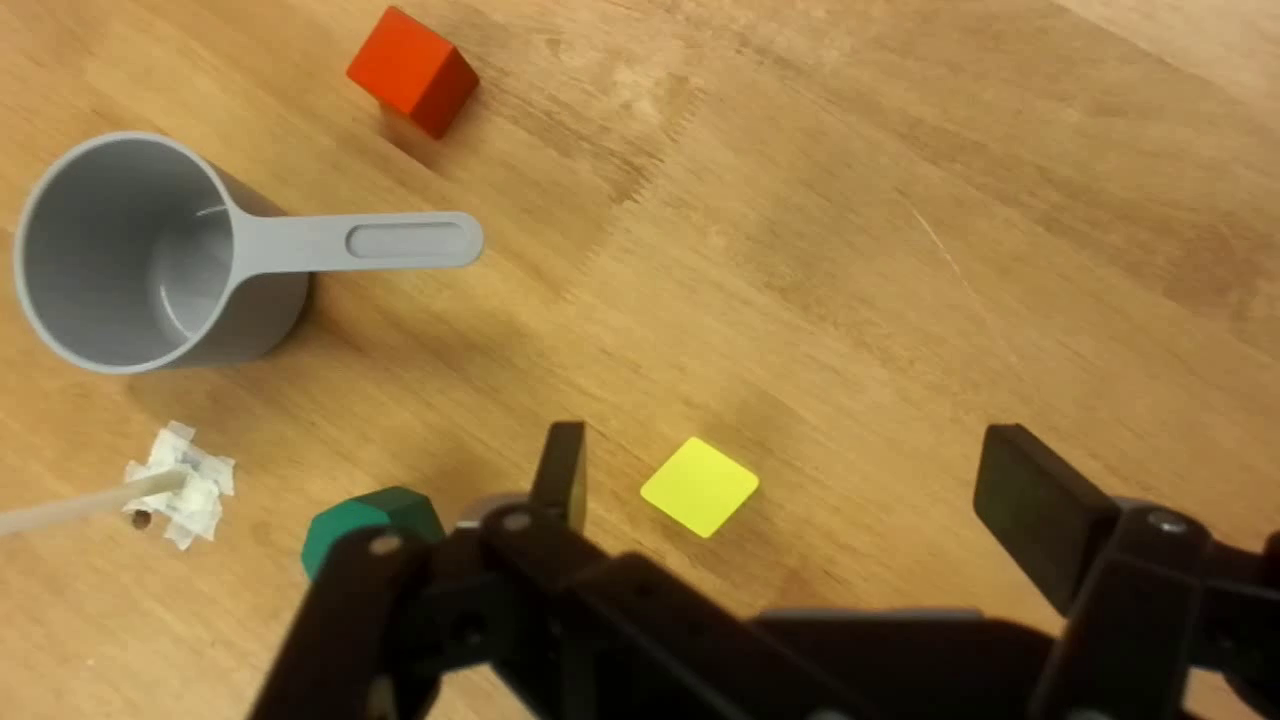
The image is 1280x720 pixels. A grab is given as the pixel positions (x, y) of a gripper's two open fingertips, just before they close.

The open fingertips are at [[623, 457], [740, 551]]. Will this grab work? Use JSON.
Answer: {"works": true}

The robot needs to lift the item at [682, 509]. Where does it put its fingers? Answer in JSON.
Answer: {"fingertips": [[646, 436], [758, 522]]}

